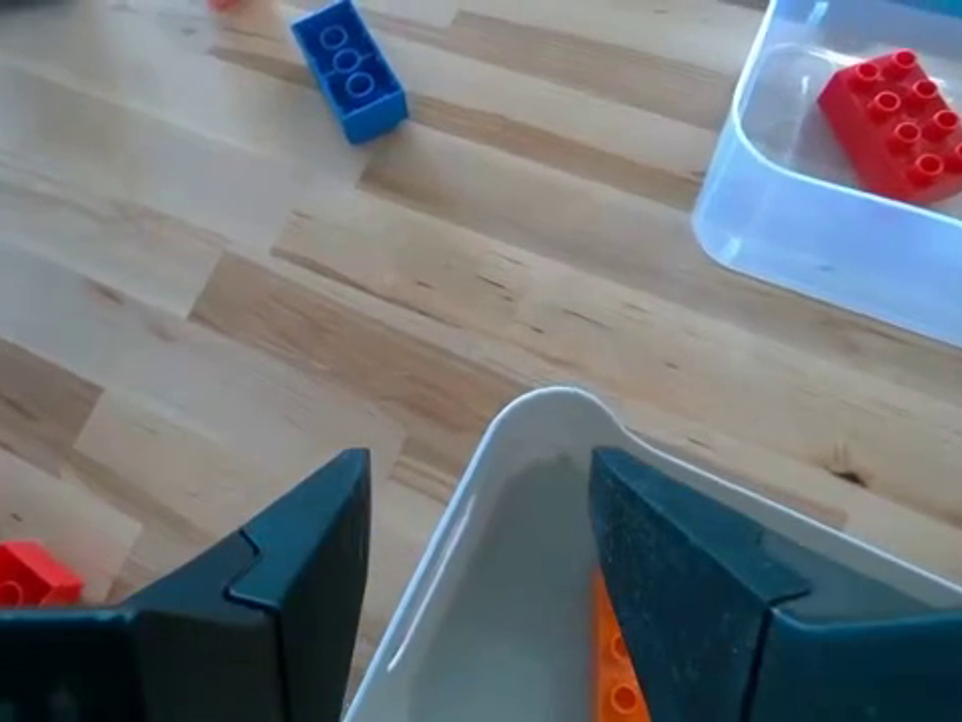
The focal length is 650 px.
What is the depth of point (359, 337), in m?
0.293
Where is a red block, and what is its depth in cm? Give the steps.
Location: (914, 151)
Edge pixels: (854, 65), (943, 199)
Size in the image = √((943 - 854)² + (199 - 65)²) = 161 px
True size ≈ 6.6 cm
Distance = focal length · true size / size in the image = 650 · 6.6 / 161 = 26.6 cm
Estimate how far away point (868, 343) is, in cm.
26.5
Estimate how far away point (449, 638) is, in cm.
25.5
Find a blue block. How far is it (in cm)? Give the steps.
Location: (353, 73)
Edge pixels: (321, 86), (382, 56)
Size in the image = √((382 - 321)² + (86 - 56)²) = 68 px
True size ≈ 3.2 cm
Distance = focal length · true size / size in the image = 650 · 3.2 / 68 = 30.6 cm
